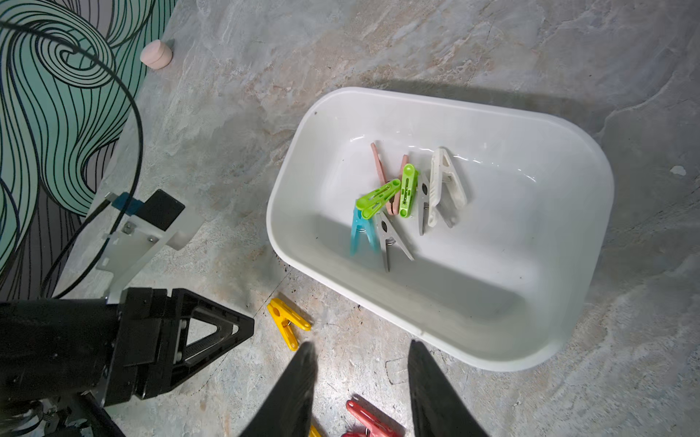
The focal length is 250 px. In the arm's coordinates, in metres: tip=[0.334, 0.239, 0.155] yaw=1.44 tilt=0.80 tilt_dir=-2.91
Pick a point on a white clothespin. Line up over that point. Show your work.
White clothespin: at (443, 173)
Where the gripper would land: (398, 326)
Offset right in the picture ≈ 0.039 m
Offset up in the picture ≈ 0.127 m
Picture right, in the arm's axes = (cos(yaw), sin(yaw)) = (cos(1.44), sin(1.44)) = (0.130, 0.991)
Picture up, in the arm's axes = (-sin(yaw), cos(yaw)) = (-0.991, 0.130)
Move = offset right × picture right + offset up × picture up = 0.039 × (0.130, 0.991) + 0.127 × (-0.991, 0.130) = (-0.121, 0.055) m
New position = tip + move = (0.334, 0.239) + (-0.121, 0.055) = (0.213, 0.294) m
Length of the move = √((-0.121)² + 0.055²) = 0.133 m
Lined up before moving (within 0.02 m)? 0.133 ≥ 0.02, so no
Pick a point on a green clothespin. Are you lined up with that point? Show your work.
Green clothespin: at (370, 202)
Where the gripper would land: (398, 326)
Offset right in the picture ≈ -0.030 m
Offset up in the picture ≈ 0.099 m
Picture right, in the arm's axes = (cos(yaw), sin(yaw)) = (cos(1.44), sin(1.44)) = (0.130, 0.991)
Picture up, in the arm's axes = (-sin(yaw), cos(yaw)) = (-0.991, 0.130)
Move = offset right × picture right + offset up × picture up = -0.030 × (0.130, 0.991) + 0.099 × (-0.991, 0.130) = (-0.102, -0.017) m
New position = tip + move = (0.334, 0.239) + (-0.102, -0.017) = (0.232, 0.222) m
Length of the move = √((-0.102)² + (-0.017)²) = 0.103 m
Lined up (within 0.02 m)? 0.103 ≥ 0.02, so no
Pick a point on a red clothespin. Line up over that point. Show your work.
Red clothespin: at (365, 419)
Where the gripper would land: (398, 326)
Offset right in the picture ≈ -0.044 m
Offset up in the picture ≈ -0.080 m
Picture right, in the arm's axes = (cos(yaw), sin(yaw)) = (cos(1.44), sin(1.44)) = (0.130, 0.991)
Picture up, in the arm's axes = (-sin(yaw), cos(yaw)) = (-0.991, 0.130)
Move = offset right × picture right + offset up × picture up = -0.044 × (0.130, 0.991) + (-0.080) × (-0.991, 0.130) = (0.074, -0.054) m
New position = tip + move = (0.334, 0.239) + (0.074, -0.054) = (0.408, 0.185) m
Length of the move = √(0.074² + (-0.054)²) = 0.092 m
Lined up before moving (within 0.02 m)? 0.092 ≥ 0.02, so no
